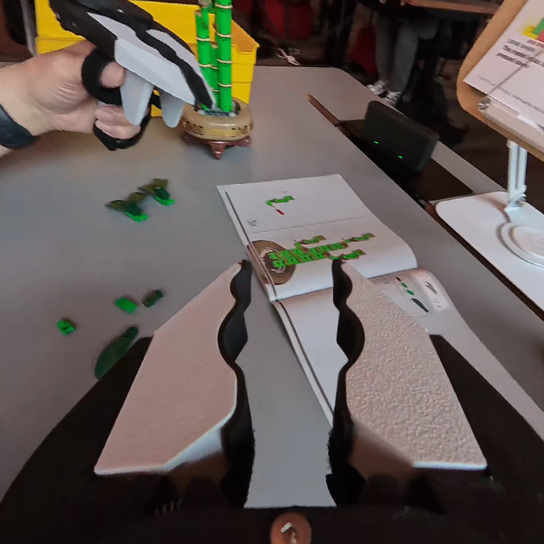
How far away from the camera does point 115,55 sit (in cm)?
26.4

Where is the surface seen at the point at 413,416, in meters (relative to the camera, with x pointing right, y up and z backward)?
(0.030, -0.031, -0.068)

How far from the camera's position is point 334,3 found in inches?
115.18

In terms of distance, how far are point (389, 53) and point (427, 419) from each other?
3048mm

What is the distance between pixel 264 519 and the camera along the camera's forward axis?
0.163ft

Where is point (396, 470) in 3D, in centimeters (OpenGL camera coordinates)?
(2.3, -3.7, -6.0)

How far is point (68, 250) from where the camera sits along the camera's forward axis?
0.350 metres

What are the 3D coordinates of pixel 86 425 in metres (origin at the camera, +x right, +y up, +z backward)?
(-0.037, -0.032, -0.071)

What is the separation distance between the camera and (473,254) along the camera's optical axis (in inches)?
16.11

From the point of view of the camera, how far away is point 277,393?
10.26 inches

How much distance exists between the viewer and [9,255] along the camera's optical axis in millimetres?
338

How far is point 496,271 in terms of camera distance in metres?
0.390

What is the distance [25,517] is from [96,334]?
25.0 cm

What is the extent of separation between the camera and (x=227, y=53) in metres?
0.437

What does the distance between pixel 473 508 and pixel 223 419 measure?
0.047 meters
